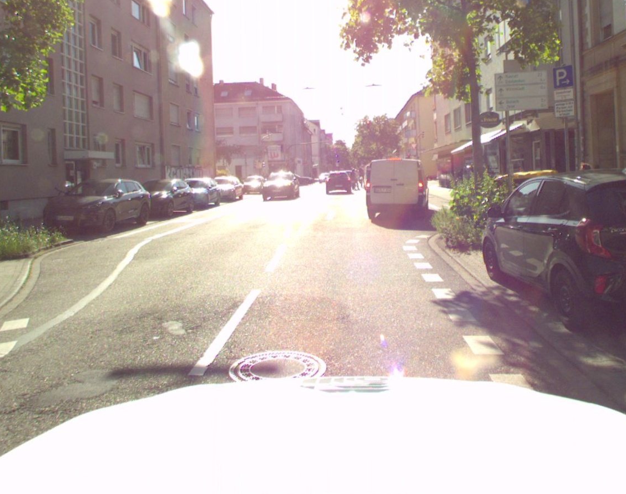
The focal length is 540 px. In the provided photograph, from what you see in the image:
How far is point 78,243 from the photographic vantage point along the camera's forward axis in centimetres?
1481

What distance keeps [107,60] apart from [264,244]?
61.7 ft

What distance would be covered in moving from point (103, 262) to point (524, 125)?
17978 millimetres

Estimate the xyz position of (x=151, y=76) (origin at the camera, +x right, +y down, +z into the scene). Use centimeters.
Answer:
(-960, -1006, 3146)

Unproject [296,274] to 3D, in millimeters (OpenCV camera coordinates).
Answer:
(-241, 381, 8363)

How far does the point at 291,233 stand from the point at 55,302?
23.5 feet

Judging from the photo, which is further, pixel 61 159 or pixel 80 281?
pixel 61 159

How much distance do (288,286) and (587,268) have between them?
388cm

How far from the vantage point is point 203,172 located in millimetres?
43081

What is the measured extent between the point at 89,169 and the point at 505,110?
19.6m

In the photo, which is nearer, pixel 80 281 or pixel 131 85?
pixel 80 281

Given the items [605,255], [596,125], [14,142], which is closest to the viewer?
[605,255]

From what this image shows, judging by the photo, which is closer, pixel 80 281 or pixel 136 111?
pixel 80 281

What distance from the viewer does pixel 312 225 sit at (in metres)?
15.7

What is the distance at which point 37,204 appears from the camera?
2054 cm

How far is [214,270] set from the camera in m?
8.99

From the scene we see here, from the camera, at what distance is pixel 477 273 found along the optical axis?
8.04 metres

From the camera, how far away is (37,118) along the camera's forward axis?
20.2m

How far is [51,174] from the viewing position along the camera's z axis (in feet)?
70.0

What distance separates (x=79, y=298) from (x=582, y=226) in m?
6.29

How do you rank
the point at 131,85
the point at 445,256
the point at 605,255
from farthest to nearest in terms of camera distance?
the point at 131,85
the point at 445,256
the point at 605,255

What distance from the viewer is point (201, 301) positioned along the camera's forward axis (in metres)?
6.88

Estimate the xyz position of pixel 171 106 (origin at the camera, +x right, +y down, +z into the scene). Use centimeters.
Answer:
(-945, -932, 3554)
